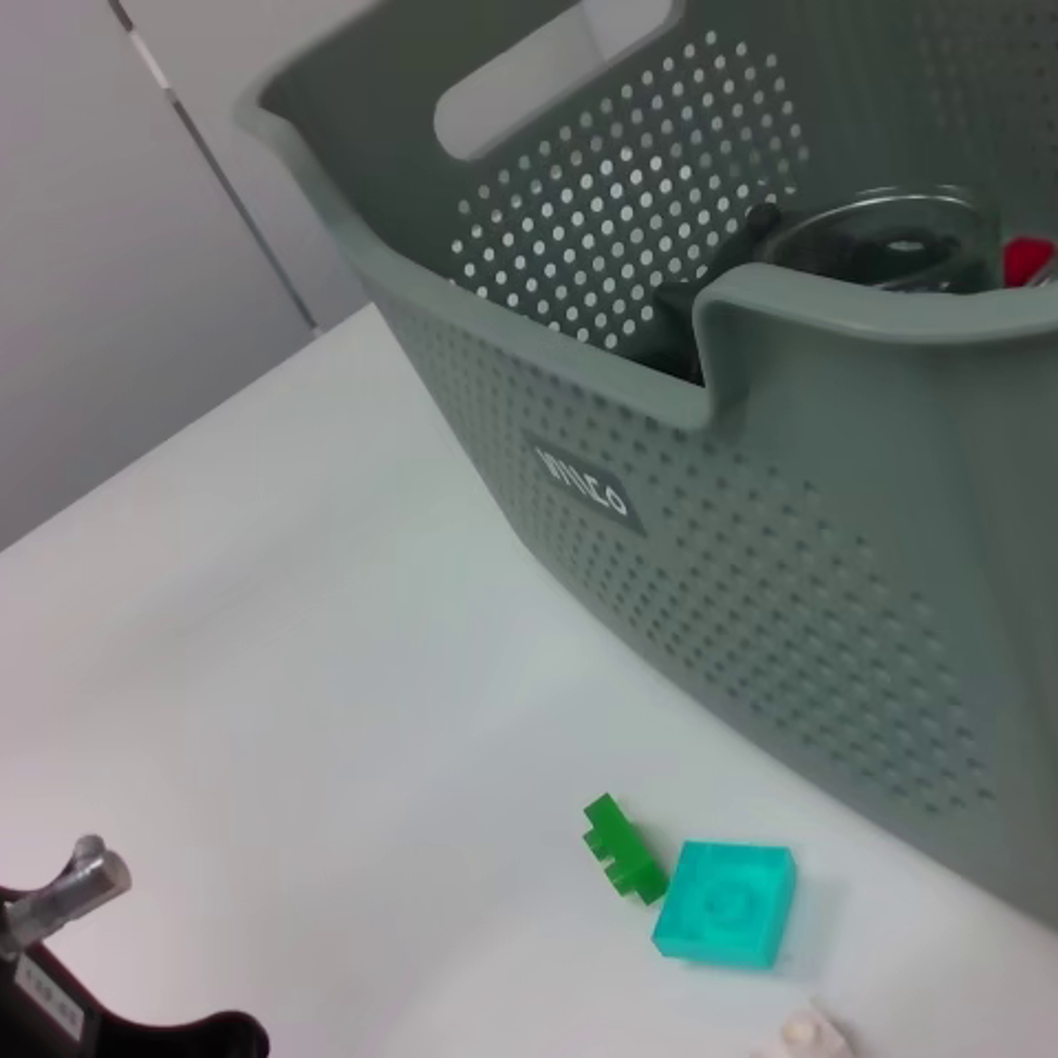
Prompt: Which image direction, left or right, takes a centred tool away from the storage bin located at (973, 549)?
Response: Left

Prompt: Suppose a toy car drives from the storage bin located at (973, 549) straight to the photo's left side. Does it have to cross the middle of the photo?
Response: Yes

